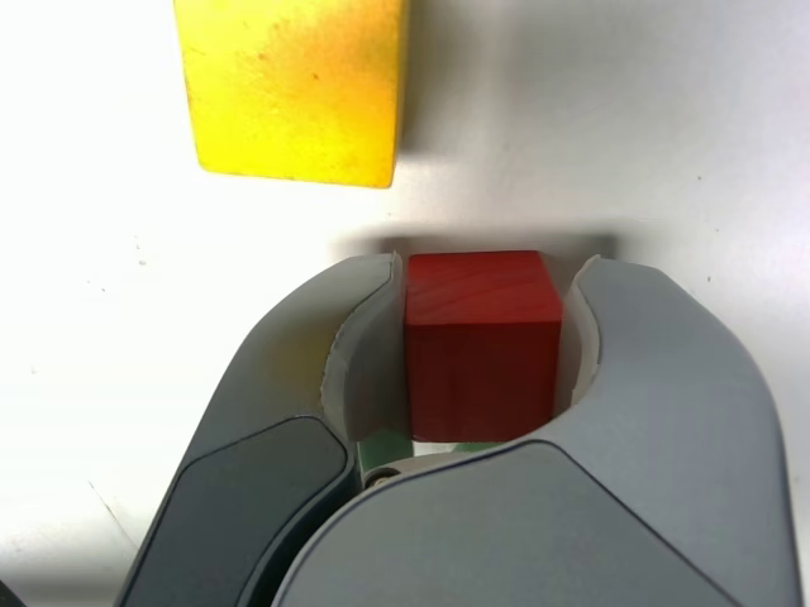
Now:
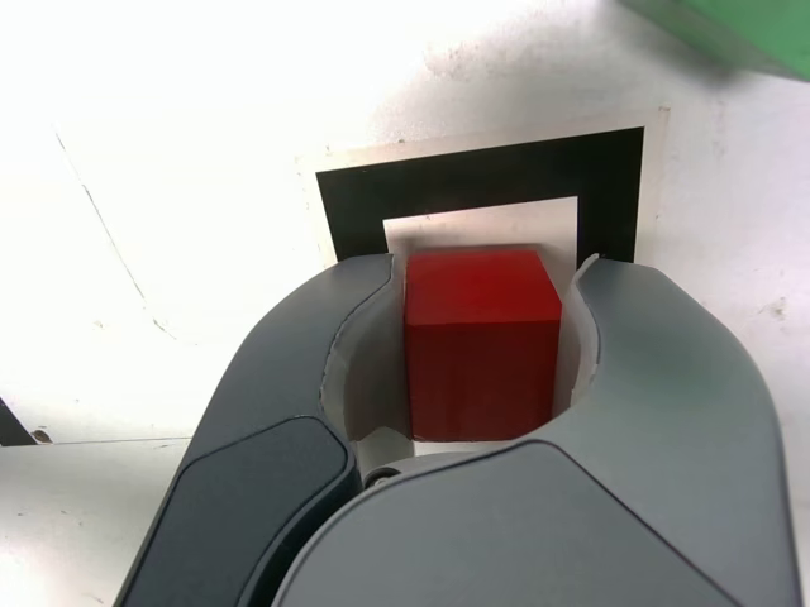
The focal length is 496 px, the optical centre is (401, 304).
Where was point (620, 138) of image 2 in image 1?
hidden
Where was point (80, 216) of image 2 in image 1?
[102, 518]
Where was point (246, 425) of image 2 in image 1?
on the gripper
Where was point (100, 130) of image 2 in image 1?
[122, 482]
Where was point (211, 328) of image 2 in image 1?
hidden
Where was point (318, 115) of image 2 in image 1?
hidden
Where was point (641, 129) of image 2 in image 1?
hidden
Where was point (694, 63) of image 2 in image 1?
hidden
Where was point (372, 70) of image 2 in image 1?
hidden
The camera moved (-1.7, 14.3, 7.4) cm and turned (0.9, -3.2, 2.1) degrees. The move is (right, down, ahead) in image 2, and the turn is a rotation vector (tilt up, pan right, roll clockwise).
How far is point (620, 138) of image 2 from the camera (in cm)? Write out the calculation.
Same point in image 1: hidden, so can't triangulate
Depth by eye: about 14.2 cm
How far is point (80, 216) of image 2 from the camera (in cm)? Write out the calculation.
Same point in image 1: (102, 518)
Lens distortion: small
Without the rotation = (102, 518) rotated by (-0.9, 3.2, -2.1) degrees = (145, 531)
Shift in y = 531 - 216 = 315 px
Pixels from centre = 531 - 304 = 227 px
Depth = (focal length * move down - pixels from centre * move ahead) / shift = (496 * 14.3 - 227 * 7.4) / 315 = (7092.8 - 1679.8) / 315 = 5413 / 315 = 17.2 cm
